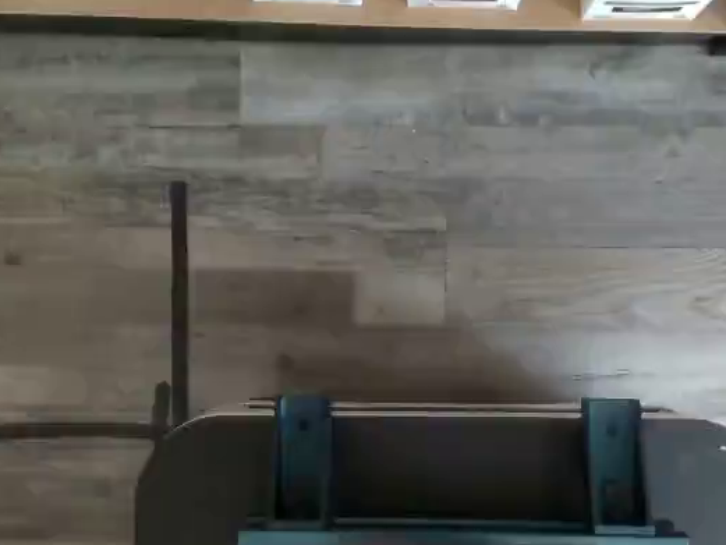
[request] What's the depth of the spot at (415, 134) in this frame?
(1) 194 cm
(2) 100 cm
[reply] 2
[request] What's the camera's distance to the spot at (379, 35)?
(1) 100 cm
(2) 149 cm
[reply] 1
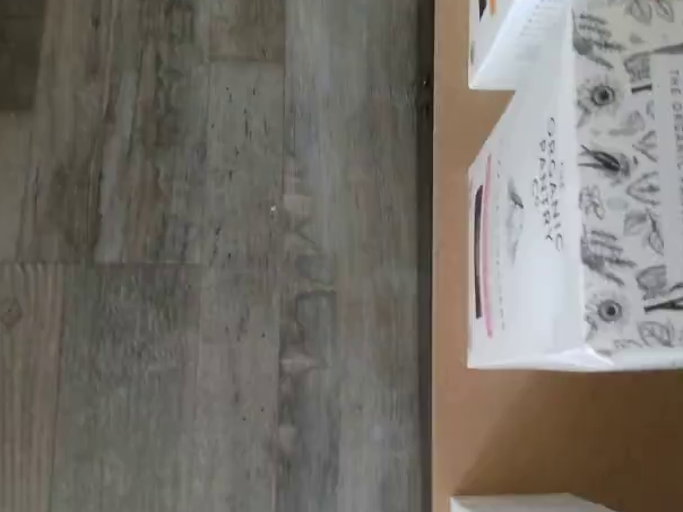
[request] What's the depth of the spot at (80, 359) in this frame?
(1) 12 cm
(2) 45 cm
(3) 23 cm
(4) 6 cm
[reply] 2
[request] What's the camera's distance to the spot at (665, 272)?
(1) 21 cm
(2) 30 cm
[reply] 1
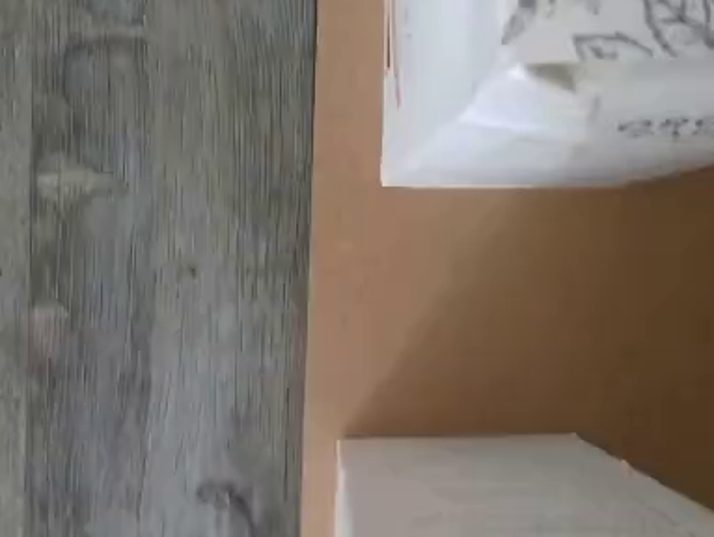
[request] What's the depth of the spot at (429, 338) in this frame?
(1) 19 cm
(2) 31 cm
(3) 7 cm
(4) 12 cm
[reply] 2
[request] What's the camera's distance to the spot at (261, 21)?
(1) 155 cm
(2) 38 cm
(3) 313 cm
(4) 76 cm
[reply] 2
